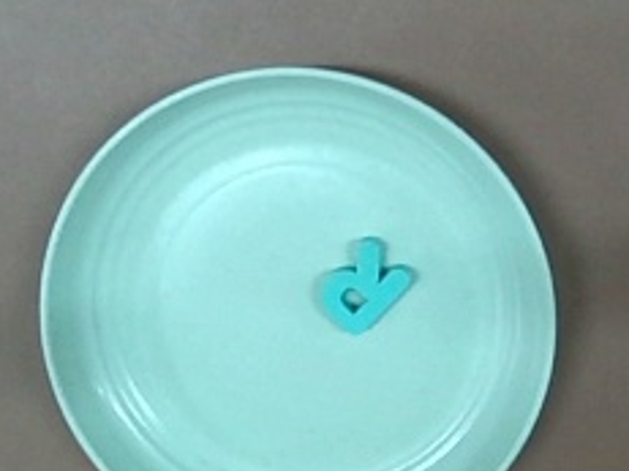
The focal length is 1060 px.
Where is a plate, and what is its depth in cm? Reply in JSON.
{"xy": [298, 298], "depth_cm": 42.6}
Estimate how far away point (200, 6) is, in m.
0.409
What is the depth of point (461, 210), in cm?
41.2
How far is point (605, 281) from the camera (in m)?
0.426
